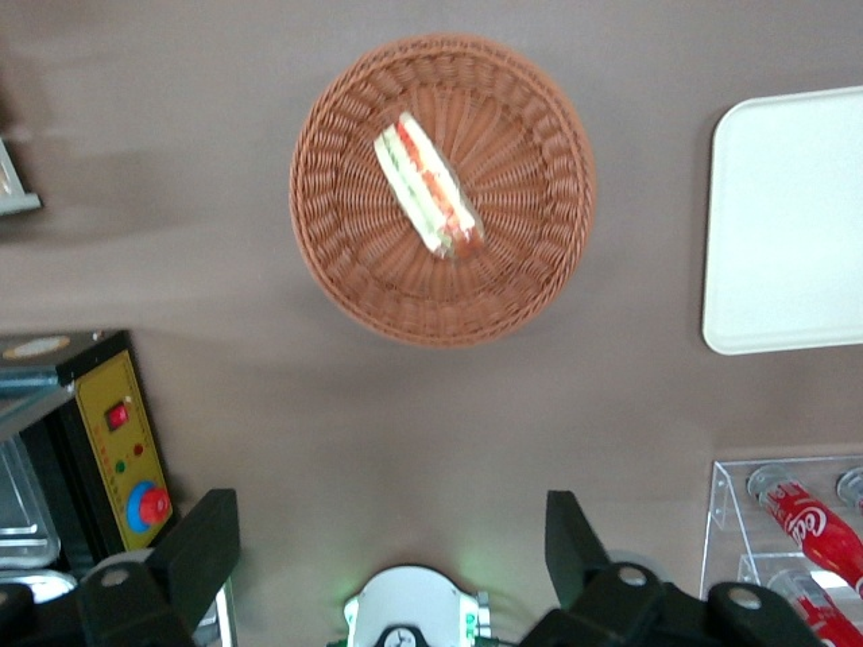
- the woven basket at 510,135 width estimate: 29 centimetres
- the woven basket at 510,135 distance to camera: 52 centimetres
